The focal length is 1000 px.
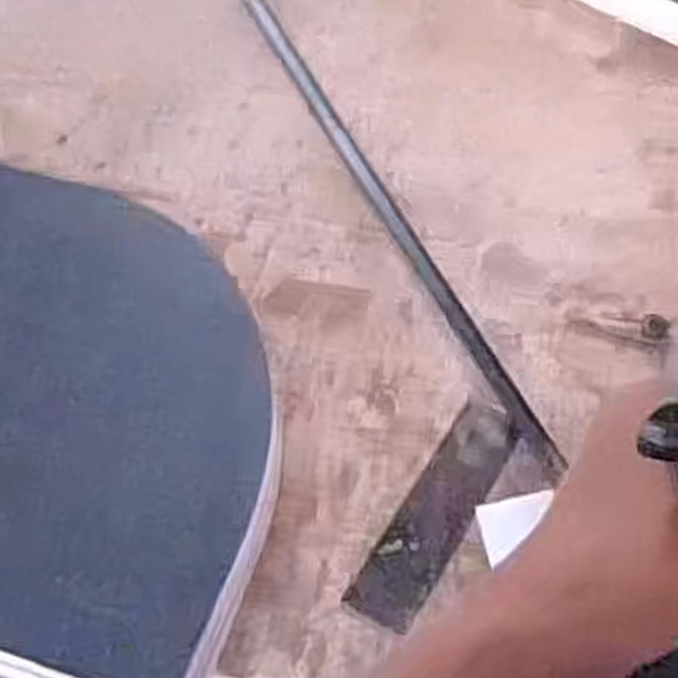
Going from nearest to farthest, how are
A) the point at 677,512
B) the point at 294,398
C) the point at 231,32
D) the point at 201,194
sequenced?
the point at 677,512
the point at 294,398
the point at 201,194
the point at 231,32

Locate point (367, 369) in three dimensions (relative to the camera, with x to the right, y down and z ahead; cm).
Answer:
(2.6, 2.5, 85.4)

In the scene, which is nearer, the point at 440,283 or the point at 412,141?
the point at 440,283

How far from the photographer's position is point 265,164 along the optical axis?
0.989m

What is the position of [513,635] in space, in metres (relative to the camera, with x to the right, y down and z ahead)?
(0.058, 0.097, 0.331)

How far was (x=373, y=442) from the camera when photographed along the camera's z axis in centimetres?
81.6

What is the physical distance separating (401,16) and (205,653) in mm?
709

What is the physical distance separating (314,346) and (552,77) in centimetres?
41.4

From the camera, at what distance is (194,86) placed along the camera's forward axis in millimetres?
1047

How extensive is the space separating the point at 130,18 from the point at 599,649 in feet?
3.162

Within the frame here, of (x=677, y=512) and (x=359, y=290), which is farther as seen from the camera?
(x=359, y=290)

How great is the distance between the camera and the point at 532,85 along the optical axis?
103.3 centimetres

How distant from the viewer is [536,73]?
1.041 m

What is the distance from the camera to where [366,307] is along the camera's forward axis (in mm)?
884

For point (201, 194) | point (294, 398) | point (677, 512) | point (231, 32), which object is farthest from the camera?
point (231, 32)

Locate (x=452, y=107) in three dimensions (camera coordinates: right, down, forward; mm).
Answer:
(118, -241, 1020)

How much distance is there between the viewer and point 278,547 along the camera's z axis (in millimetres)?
773

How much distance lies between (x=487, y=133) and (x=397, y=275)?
0.682ft

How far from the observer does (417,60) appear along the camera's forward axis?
1.055m

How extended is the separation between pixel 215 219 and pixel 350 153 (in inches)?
5.87

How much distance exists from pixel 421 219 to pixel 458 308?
111mm

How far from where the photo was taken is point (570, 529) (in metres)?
0.335

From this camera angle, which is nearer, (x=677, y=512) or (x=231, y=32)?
(x=677, y=512)
